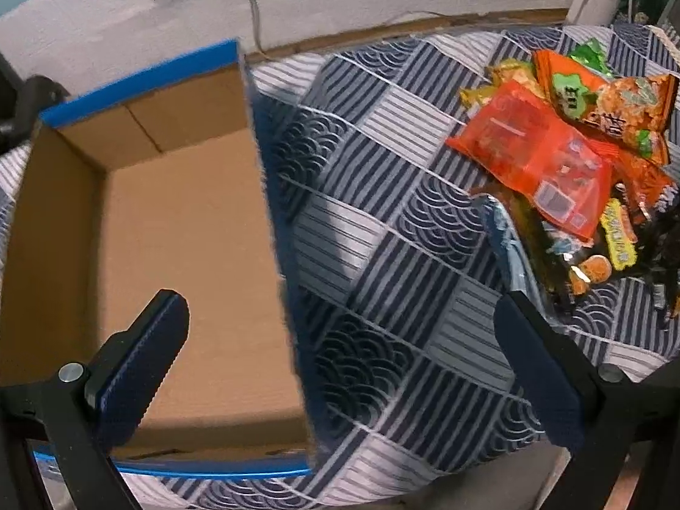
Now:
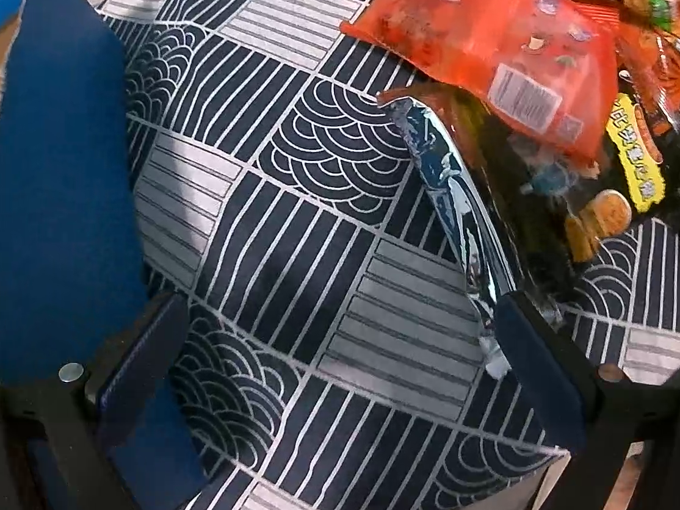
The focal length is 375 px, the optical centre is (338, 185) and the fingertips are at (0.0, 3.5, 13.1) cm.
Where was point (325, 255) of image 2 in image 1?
[433, 286]
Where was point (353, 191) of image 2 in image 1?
[449, 248]
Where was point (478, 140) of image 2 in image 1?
[525, 221]
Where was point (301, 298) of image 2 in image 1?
[419, 310]
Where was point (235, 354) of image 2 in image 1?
[373, 344]
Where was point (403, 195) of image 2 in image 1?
[478, 253]
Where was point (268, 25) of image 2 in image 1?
[392, 128]
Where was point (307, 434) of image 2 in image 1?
[414, 397]
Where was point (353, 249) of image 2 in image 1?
[449, 283]
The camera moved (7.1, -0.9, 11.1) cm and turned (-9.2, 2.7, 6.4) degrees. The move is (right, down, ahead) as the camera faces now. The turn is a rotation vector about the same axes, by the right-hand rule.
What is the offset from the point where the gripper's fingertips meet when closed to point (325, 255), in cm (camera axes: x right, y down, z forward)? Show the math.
In image 1: (433, 286)
Lens distortion: too large to triangulate
Depth ≈ 17.3 cm
Right of the camera = (x - centre x) × depth / focal length = (325 - 338) × 17.3 / 375 = -0.6 cm
Down from the camera = (y - centre y) × depth / focal length = (255 - 185) × 17.3 / 375 = 3.2 cm
Offset = (right, down, depth) - fingertips = (-0.6, 3.2, 17.3) - (0.0, 3.5, 13.1) = (-0.6, -0.3, 4.2) cm
Between the fingers? no
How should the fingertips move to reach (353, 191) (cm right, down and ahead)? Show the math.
In image 1: (449, 248)
Lens distortion: too large to triangulate
Depth ≈ 18.7 cm
Right of the camera = (x - centre x) × depth / focal length = (353 - 338) × 18.7 / 375 = 0.7 cm
Down from the camera = (y - centre y) × depth / focal length = (191 - 185) × 18.7 / 375 = 0.3 cm
Offset = (right, down, depth) - fingertips = (0.7, 0.3, 18.7) - (0.0, 3.5, 13.1) = (0.7, -3.2, 5.6) cm
Between the fingers? no
